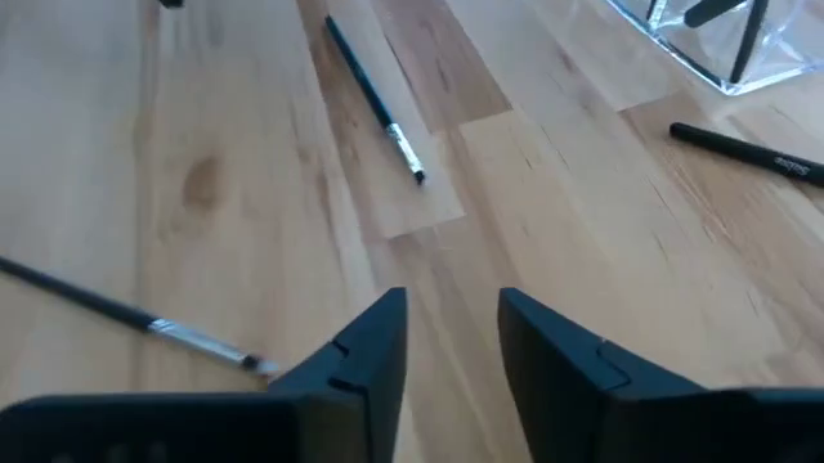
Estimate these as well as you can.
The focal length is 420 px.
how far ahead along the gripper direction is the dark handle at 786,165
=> 0.074 m
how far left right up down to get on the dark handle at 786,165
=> 0.141 m right; 0.022 m up
